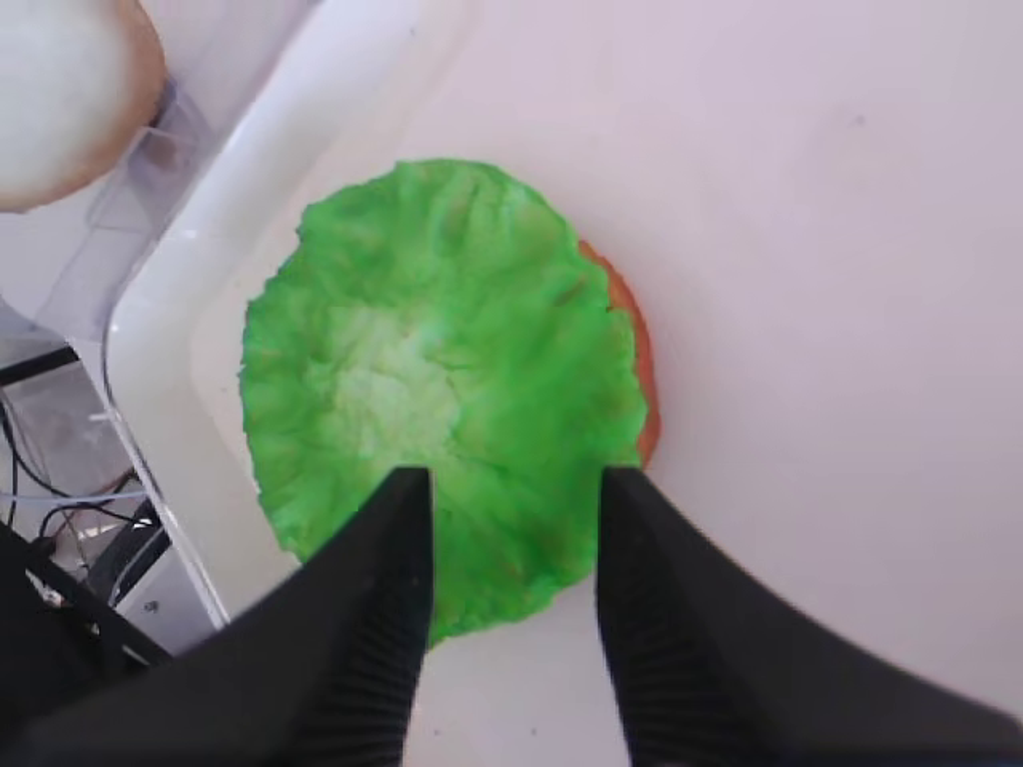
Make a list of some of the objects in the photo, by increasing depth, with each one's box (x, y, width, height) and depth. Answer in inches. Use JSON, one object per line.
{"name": "green toy lettuce", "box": [240, 160, 407, 484], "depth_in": 6.1}
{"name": "clear plastic container", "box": [35, 0, 283, 340], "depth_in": 10.6}

